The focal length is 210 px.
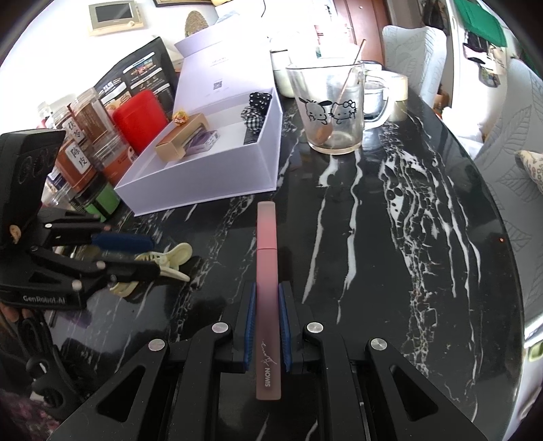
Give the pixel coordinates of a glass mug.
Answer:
[333,112]

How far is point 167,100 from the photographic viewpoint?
1.239 ft

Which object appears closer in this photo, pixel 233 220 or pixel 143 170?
pixel 233 220

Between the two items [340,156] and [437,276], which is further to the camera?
[340,156]

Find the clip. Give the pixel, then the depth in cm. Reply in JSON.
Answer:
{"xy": [169, 261], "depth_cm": 17.5}

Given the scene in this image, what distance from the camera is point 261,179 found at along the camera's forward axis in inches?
8.22

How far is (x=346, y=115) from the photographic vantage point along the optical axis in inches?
7.03

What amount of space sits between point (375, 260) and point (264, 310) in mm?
91

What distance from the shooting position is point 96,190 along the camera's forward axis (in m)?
0.270

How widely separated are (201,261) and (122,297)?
0.373ft

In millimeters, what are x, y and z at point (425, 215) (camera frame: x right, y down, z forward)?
(141, -14, 147)

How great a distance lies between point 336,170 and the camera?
21.1 centimetres

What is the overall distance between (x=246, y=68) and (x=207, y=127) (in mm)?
147

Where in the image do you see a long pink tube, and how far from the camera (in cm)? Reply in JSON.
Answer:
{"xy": [266, 244], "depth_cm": 13.4}

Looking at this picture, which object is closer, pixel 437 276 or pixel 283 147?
pixel 437 276

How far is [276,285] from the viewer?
118 mm

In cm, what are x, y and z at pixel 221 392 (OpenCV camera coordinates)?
(-3.2, 11.1, 11.1)

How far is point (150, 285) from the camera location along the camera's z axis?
18.6 cm

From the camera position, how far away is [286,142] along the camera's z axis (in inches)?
10.76

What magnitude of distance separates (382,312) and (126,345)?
0.735 ft
